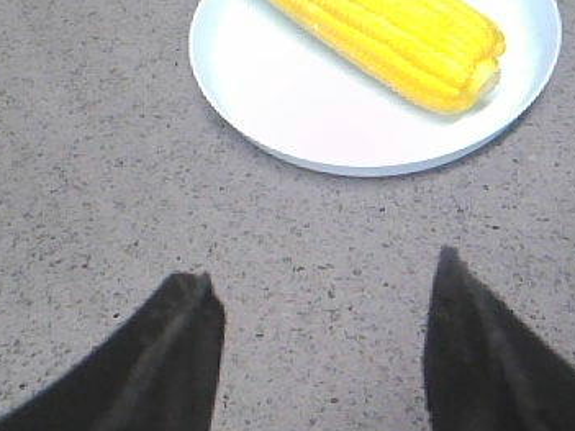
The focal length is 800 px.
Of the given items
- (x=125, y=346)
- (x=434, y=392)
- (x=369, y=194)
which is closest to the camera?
(x=125, y=346)

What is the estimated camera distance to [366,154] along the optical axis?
0.37m

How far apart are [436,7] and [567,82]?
80 mm

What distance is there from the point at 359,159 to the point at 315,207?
3.1cm

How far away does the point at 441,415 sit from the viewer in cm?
11.7

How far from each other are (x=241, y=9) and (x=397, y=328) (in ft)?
0.66

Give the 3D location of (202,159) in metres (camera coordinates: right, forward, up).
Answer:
(-0.040, 0.382, 0.027)

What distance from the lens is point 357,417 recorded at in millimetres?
304

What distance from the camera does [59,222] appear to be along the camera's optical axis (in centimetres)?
37.2

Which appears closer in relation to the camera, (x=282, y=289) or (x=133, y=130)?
(x=282, y=289)

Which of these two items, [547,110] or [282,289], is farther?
[547,110]

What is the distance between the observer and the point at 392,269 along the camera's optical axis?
336mm

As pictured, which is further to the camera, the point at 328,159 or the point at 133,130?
the point at 133,130

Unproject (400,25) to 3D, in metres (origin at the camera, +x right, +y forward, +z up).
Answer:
(0.051, 0.354, 0.085)

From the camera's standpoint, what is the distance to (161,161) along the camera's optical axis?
38.5cm

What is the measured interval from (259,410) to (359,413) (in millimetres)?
37

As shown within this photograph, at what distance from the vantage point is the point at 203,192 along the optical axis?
0.37 metres

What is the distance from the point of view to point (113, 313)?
34.2 cm

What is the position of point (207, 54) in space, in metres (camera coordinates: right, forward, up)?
(-0.041, 0.404, 0.081)

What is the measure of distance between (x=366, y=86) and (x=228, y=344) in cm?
14.6

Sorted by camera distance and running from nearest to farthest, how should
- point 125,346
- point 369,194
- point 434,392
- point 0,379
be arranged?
point 125,346, point 434,392, point 0,379, point 369,194

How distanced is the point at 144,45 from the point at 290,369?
206 millimetres

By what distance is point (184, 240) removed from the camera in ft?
1.18
